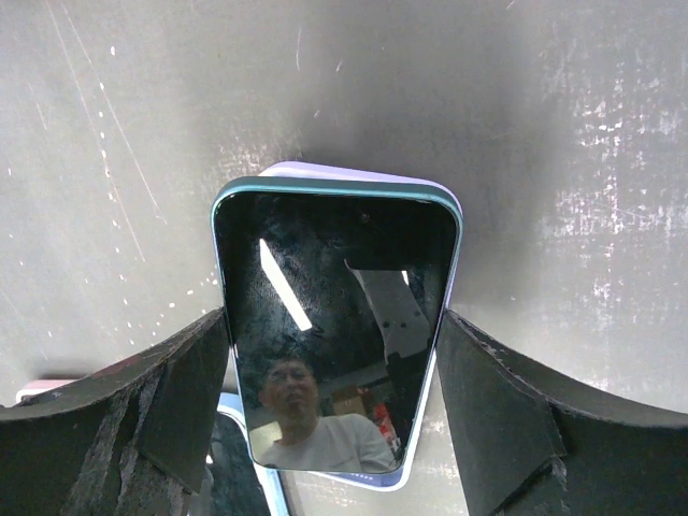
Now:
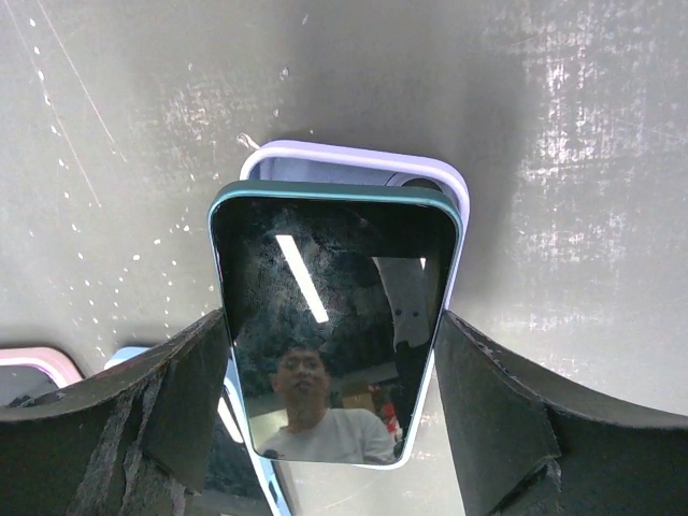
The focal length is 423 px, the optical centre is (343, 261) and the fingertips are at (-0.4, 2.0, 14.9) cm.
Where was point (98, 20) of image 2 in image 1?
[152, 112]
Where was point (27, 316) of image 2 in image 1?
[77, 351]
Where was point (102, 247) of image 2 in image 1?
[144, 295]
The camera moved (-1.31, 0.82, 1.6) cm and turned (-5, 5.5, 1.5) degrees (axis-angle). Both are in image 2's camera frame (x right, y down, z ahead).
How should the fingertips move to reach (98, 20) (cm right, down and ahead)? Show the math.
In image 1: (152, 112)
Lens distortion: small
Without the rotation = (152, 112) rotated by (5, -5.5, -1.5) degrees = (88, 66)
Shift in y = 66 - 20 = 46 px
Pixels from centre = 66 - 261 = -195 px
Depth = (focal length * move down - pixels from centre * move ahead) / shift = (423 * 0.82 - (-195) * 1.6) / 46 = (346.86 - (-312)) / 46 = 658.86 / 46 = 14.3 cm
Right of the camera: about -8.4 cm
Down from the camera: about -8.3 cm
Offset = (right, down, depth) - fingertips = (-8.4, -8.3, 14.3) - (-0.4, 2.0, 14.9) = (-8.0, -10.3, -0.6) cm
Would closing now pinch that exact spot? no
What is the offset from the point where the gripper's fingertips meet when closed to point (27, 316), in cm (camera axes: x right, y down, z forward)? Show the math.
In image 1: (77, 351)
Lens distortion: small, but the shift is too small to rely on once the turn is undone
Depth: about 22.4 cm
Right of the camera: about -17.0 cm
Down from the camera: about 3.0 cm
Offset = (right, down, depth) - fingertips = (-17.0, 3.0, 22.4) - (-0.4, 2.0, 14.9) = (-16.6, 1.0, 7.5) cm
Would closing now pinch that exact spot? no
